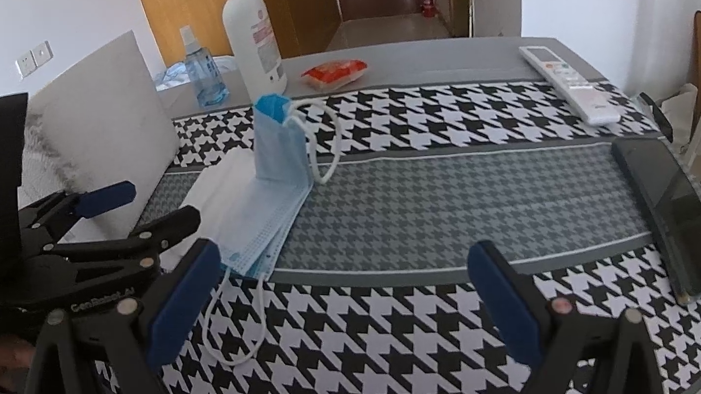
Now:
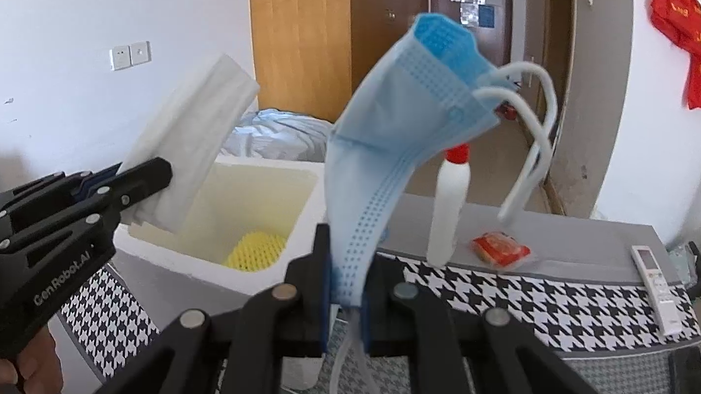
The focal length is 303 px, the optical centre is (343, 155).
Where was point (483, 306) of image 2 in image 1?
[306, 124]
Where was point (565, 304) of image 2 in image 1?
[419, 104]
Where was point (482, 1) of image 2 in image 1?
out of view
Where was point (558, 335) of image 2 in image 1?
[406, 134]
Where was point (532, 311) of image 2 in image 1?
[370, 117]
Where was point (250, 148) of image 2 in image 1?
hidden
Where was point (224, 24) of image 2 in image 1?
[112, 2]
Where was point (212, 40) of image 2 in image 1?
[105, 19]
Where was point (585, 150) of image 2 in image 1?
[498, 18]
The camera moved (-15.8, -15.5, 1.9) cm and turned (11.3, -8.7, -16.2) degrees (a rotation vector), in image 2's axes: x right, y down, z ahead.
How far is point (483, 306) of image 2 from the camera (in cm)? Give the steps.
Same point in image 1: (306, 124)
Lens distortion: too large to triangulate
Estimated depth: about 30.2 cm
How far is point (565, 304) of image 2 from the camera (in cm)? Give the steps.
Same point in image 1: (419, 104)
Lens distortion: too large to triangulate
Estimated depth: about 27.3 cm
